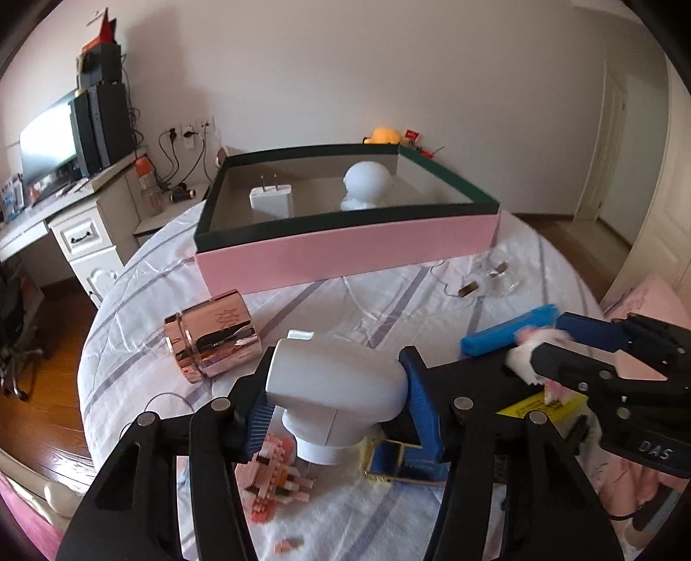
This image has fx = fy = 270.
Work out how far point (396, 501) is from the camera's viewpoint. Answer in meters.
Along the camera's viewing axis, point (396, 501) is 0.097 m out.

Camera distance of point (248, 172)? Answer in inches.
The camera sees point (248, 172) at a depth of 13.8 in.

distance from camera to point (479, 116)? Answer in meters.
The depth of point (479, 116) is 1.253 m.

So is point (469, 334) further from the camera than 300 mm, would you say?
No

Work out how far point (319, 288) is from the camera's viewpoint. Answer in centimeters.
Seen from the camera, point (319, 288) lies at a depth of 21.5 cm.

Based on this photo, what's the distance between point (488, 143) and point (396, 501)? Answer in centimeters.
Point (488, 143) and point (396, 501) are 192.8 cm apart.

